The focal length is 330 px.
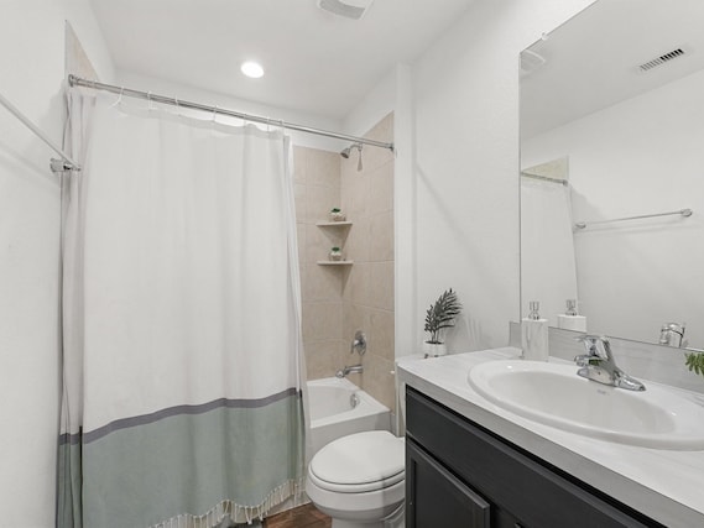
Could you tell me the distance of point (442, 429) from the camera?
87cm

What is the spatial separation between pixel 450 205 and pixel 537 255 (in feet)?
1.82

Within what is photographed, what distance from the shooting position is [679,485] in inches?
18.0

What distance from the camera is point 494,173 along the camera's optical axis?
4.73ft

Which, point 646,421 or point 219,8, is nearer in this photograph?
point 646,421

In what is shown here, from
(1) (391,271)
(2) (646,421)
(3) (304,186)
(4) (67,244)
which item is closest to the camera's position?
(2) (646,421)

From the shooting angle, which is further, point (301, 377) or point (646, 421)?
point (301, 377)

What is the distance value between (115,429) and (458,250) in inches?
65.4

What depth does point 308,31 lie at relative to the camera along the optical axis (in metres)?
1.71

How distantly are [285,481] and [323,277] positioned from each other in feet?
4.82

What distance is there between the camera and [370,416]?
79.2 inches

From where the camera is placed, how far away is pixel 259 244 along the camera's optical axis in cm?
155

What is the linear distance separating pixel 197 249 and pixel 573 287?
4.93 ft

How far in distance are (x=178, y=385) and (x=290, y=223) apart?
34.4 inches

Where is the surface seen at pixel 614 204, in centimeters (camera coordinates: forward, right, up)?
(101, 82, 18)

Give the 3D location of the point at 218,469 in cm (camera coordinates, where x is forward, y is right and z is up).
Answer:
(146, -60, -92)

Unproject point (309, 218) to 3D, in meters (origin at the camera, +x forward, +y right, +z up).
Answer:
(2.68, -0.35, 0.38)

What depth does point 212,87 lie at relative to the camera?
7.49ft

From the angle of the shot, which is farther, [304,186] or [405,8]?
[304,186]

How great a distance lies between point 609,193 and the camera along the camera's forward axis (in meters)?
1.02

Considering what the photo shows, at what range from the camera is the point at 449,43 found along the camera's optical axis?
5.51 feet

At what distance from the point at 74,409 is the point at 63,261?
1.82 feet

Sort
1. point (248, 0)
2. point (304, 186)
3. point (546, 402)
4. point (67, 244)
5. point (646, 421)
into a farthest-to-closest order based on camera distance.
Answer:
point (304, 186) > point (248, 0) > point (67, 244) > point (546, 402) > point (646, 421)
